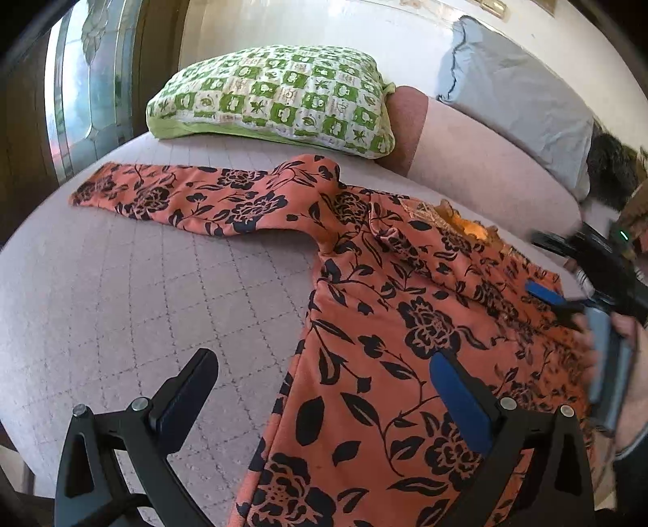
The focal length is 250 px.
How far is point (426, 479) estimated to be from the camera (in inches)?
4.88

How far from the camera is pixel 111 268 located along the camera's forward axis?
0.181 m

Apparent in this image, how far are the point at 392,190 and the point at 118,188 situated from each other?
47.2 cm

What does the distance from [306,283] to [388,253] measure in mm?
114

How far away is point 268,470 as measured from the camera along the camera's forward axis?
11.1 centimetres

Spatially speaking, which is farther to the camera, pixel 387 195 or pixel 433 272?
pixel 387 195

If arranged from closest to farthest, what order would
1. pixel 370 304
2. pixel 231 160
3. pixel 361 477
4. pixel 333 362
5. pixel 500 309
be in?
pixel 361 477 < pixel 333 362 < pixel 370 304 < pixel 500 309 < pixel 231 160

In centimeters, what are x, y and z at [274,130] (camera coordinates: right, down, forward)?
(-8.9, -27.5, 40.2)

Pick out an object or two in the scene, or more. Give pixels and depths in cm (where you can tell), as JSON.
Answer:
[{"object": "window", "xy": [89, 81]}, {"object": "mauve bolster", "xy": [478, 162], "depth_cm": 48.6}, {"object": "grey pillow", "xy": [523, 97]}, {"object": "mauve quilted bed", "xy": [122, 292], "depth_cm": 17.0}, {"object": "gold neckline", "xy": [470, 225], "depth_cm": 40.2}]

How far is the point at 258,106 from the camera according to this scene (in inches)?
14.19

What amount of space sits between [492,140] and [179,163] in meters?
0.732

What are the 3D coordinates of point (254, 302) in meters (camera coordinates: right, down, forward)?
(-0.057, 0.021, 0.204)

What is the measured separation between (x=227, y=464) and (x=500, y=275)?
0.427 m

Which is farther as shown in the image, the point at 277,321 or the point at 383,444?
the point at 277,321

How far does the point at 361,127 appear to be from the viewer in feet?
1.319

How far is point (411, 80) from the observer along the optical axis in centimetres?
59.8

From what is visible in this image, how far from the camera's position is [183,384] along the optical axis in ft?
0.249

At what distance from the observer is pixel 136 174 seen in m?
0.283
